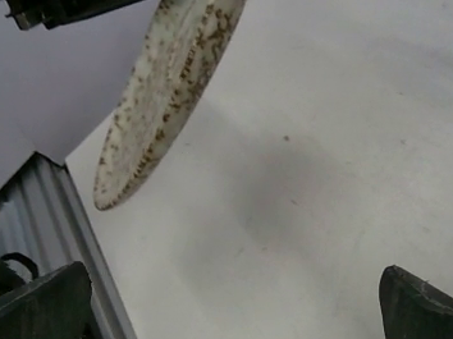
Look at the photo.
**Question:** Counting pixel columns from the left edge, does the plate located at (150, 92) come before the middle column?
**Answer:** yes

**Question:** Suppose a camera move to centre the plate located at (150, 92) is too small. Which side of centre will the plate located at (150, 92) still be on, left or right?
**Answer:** left

